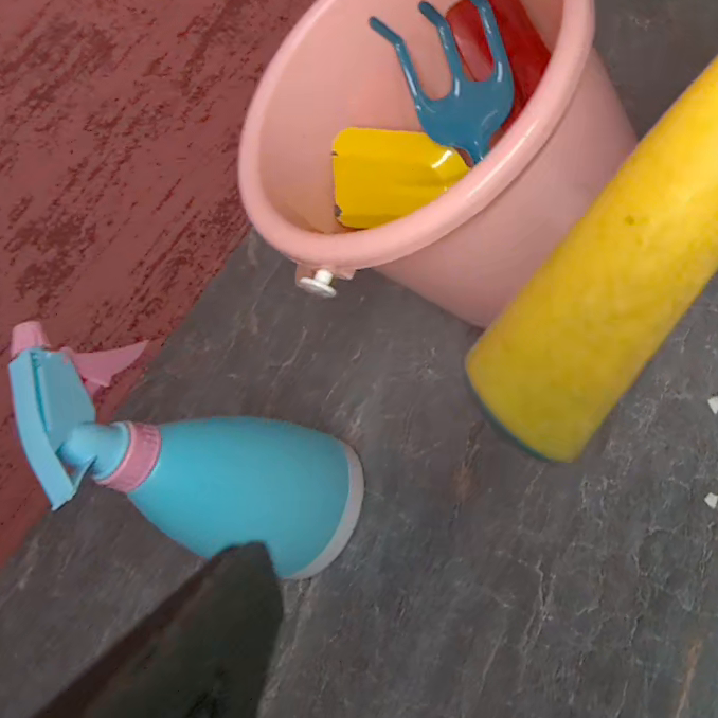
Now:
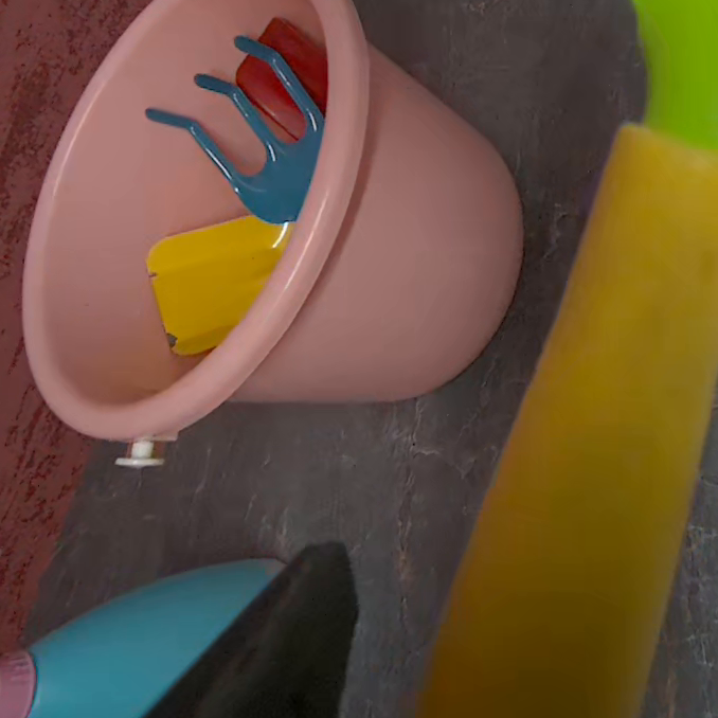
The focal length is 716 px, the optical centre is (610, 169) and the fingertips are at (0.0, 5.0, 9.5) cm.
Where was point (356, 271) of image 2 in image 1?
[518, 201]
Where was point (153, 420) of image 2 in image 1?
[338, 254]
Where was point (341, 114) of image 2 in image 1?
[567, 55]
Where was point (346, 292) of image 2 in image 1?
[507, 214]
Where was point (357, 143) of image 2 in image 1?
[570, 85]
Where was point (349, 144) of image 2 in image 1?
[568, 80]
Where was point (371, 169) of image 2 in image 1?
[566, 116]
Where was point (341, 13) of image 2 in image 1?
out of view
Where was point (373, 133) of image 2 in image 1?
[579, 84]
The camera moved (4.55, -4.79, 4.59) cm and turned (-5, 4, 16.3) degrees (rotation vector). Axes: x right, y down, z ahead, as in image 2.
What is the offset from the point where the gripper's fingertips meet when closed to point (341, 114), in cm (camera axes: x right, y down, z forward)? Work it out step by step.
Same point in image 1: (567, 55)
Lens distortion: small
Without the rotation = (567, 55) rotated by (5, -4, -16.3) degrees = (476, 14)
Parallax in x = 476 - 341 = 135 px
Pixels from centre = 476 - 610 = -134 px
Depth = (focal length · move right - pixels from centre · move ahead) / parallax = (716 · 4.55 - (-134) · 4.59) / 135 = (3257.8 - (-615.06)) / 135 = 3872.86 / 135 = 28.7 cm
Right of the camera = (x - centre x) · depth / focal length = (341 - 610) · 28.7 / 716 = -10.8 cm
Down from the camera = (y - centre y) · depth / focal length = (114 - 169) · 28.7 / 716 = -2.2 cm
Offset = (right, down, depth) - fingertips = (-10.8, -2.2, 28.7) - (0.0, 5.0, 9.5) = (-10.8, -7.2, 19.2) cm
Between the fingers? no
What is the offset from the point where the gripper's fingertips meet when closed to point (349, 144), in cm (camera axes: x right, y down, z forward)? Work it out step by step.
Same point in image 1: (568, 80)
Lens distortion: small
Without the rotation = (568, 80) rotated by (5, -4, -16.3) degrees = (484, 39)
Parallax in x = 484 - 349 = 135 px
Pixels from centre = 484 - 610 = -126 px
Depth = (focal length · move right - pixels from centre · move ahead) / parallax = (716 · 4.55 - (-126) · 4.59) / 135 = (3257.8 - (-578.34)) / 135 = 3836.14 / 135 = 28.4 cm
Right of the camera = (x - centre x) · depth / focal length = (349 - 610) · 28.4 / 716 = -10.4 cm
Down from the camera = (y - centre y) · depth / focal length = (144 - 169) · 28.4 / 716 = -1.0 cm
Offset = (right, down, depth) - fingertips = (-10.4, -1.0, 28.4) - (0.0, 5.0, 9.5) = (-10.4, -6.0, 18.9) cm
Between the fingers? no
